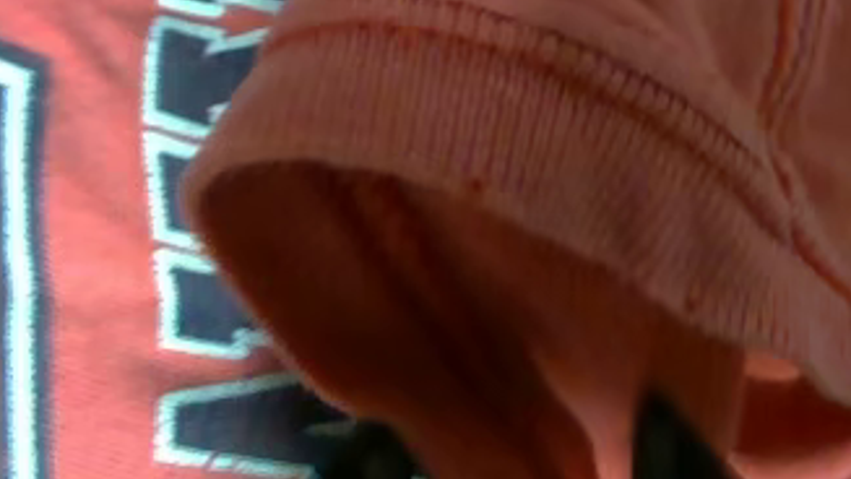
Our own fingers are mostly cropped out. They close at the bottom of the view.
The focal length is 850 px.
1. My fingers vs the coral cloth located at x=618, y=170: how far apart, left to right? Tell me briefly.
0.4 inches right, approximately.
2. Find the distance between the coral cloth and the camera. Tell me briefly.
3.0 inches from the camera.
